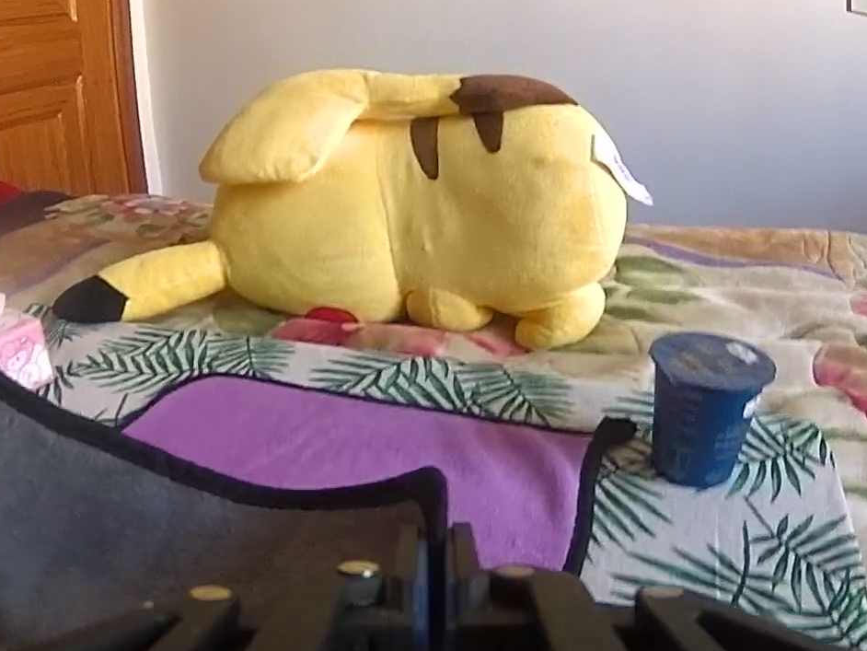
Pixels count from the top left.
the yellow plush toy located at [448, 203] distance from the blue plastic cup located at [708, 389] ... 0.296 m.
